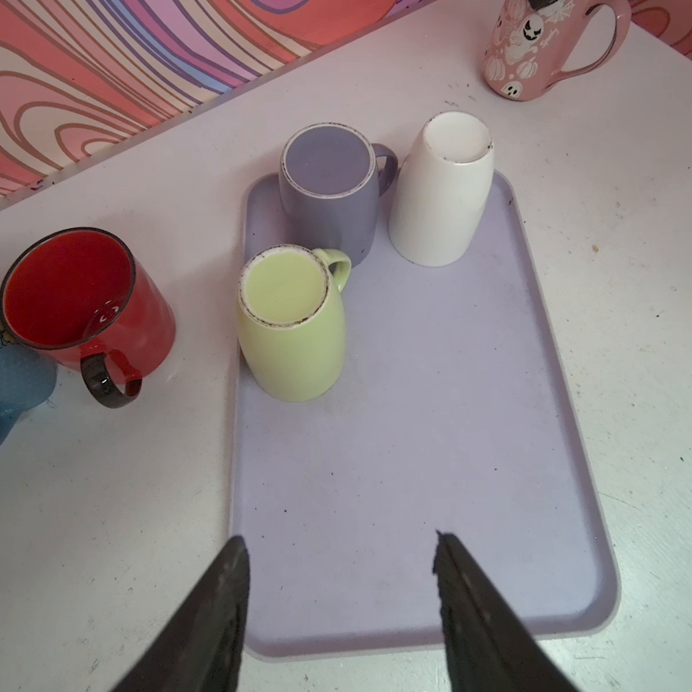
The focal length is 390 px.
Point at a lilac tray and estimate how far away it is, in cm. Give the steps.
Pixel: (441, 440)
Edges: (233, 485), (569, 395)
Apparent span = √((569 − 233)² + (485 − 395)²) = 348 px
Real span ≈ 27.7 cm
Depth = focal length × real span ÷ apparent span = 390 × 27.7 ÷ 348 = 31.0 cm
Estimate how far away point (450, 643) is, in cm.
8.3
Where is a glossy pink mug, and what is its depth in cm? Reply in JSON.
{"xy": [533, 41], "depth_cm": 39.6}
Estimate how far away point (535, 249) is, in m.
0.379
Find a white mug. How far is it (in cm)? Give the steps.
Pixel: (445, 179)
Edges: (399, 176), (485, 201)
Apparent span = √((485 − 399)² + (201 − 176)²) = 90 px
Real span ≈ 7.1 cm
Depth = focal length × real span ÷ apparent span = 390 × 7.1 ÷ 90 = 30.8 cm
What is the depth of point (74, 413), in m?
0.315
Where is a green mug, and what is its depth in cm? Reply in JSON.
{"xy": [291, 327], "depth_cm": 23.0}
